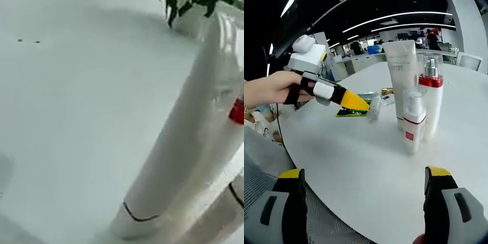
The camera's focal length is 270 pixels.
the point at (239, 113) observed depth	0.176 meters.
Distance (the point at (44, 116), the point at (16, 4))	0.532 meters.
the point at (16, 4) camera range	0.669 meters.
